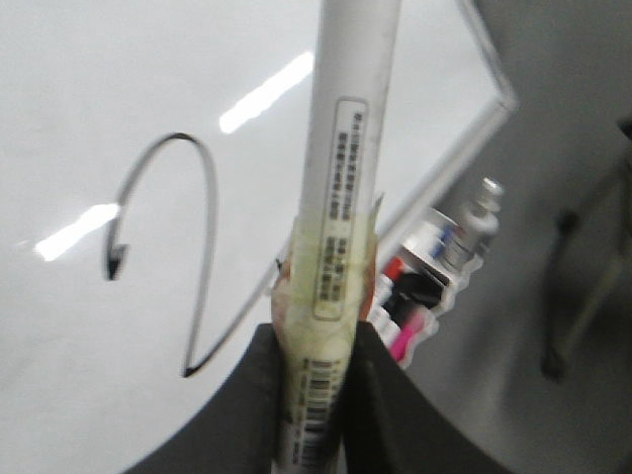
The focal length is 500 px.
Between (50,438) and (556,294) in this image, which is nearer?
(50,438)

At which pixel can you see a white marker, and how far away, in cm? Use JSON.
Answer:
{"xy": [346, 197], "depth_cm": 8.6}

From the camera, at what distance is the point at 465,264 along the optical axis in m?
0.62

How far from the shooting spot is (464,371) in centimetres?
122.4

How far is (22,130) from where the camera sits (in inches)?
8.85

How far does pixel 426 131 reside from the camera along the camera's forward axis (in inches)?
16.40

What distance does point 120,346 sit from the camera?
25.0 cm

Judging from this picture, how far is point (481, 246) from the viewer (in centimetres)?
60.1

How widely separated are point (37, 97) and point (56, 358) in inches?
4.72

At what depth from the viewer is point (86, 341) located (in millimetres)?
240

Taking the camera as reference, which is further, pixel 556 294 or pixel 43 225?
pixel 556 294

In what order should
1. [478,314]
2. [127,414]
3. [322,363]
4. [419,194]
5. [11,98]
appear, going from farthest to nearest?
1. [478,314]
2. [419,194]
3. [127,414]
4. [11,98]
5. [322,363]

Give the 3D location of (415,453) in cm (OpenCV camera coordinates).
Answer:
(1.3, 2.9, 6.8)

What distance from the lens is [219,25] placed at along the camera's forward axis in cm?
29.3

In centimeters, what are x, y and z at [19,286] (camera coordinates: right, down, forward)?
(-13.1, 2.2, 22.3)

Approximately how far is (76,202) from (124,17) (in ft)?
0.33

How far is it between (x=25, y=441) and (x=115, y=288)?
74 millimetres
